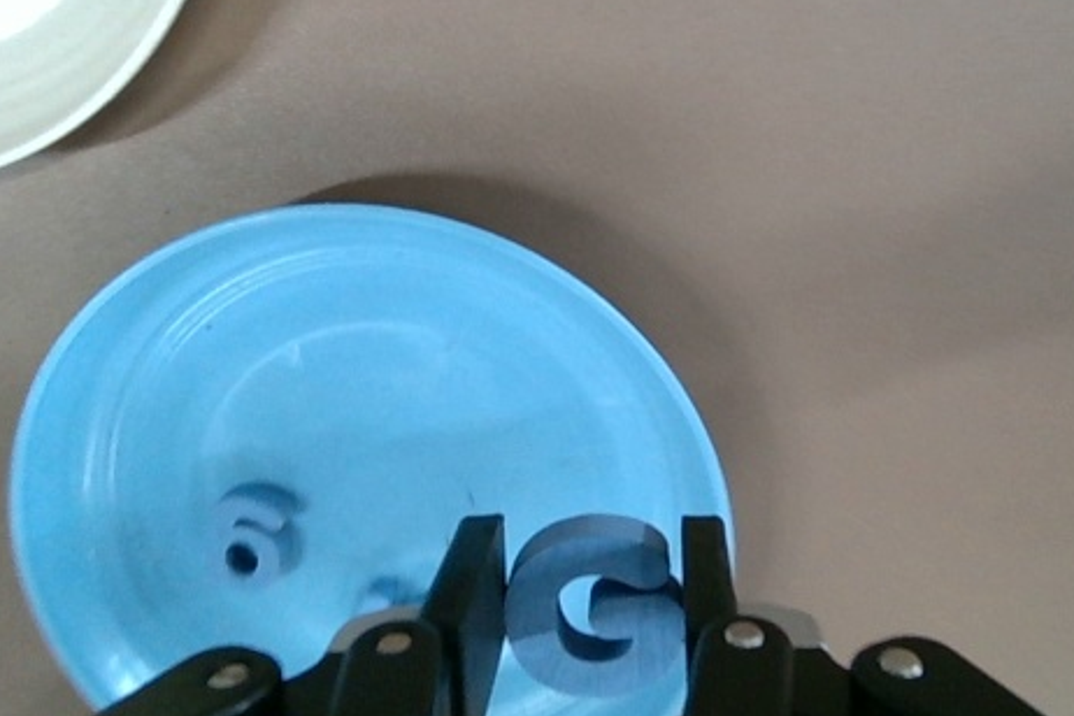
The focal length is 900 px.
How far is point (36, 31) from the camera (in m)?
0.233
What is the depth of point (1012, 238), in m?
0.248
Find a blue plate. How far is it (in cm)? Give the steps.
Position in the image: (382, 373)
Opposite edges: (13, 509), (649, 348)
Size in pixels = √((649 - 13)² + (509 - 348)²) = 656 px
Physical size ≈ 17.9 cm
Distance = focal length · physical size / size in pixels = 900 · 17.9 / 656 = 24.6 cm
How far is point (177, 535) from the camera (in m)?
0.268
